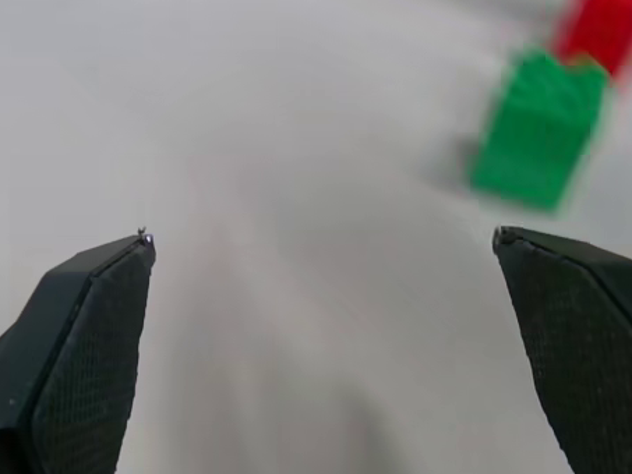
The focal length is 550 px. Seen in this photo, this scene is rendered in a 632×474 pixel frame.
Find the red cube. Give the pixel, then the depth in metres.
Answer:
[610,11], 0.222 metres

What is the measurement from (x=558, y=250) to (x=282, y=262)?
0.09 meters

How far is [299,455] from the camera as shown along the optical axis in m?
0.13

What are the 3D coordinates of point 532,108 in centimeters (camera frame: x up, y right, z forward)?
(3.9, 6.5, 17.0)

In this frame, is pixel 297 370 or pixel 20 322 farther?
pixel 297 370

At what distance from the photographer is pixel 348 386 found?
140 mm

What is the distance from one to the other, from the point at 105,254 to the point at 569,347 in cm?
7.0

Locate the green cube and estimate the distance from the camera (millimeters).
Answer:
(537,131), 172 millimeters

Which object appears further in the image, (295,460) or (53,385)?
(295,460)

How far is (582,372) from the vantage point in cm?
7.7

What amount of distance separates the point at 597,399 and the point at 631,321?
0.01 m

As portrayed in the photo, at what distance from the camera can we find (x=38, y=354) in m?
0.06

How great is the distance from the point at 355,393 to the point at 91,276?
3.28 inches

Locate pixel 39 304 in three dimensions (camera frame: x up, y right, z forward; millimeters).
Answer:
(-9, -35, 68)

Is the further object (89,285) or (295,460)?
(295,460)

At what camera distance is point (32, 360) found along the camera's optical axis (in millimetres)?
60

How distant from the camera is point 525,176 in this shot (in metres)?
0.18

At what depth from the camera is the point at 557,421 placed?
3.26 inches

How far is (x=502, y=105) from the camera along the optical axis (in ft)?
0.56
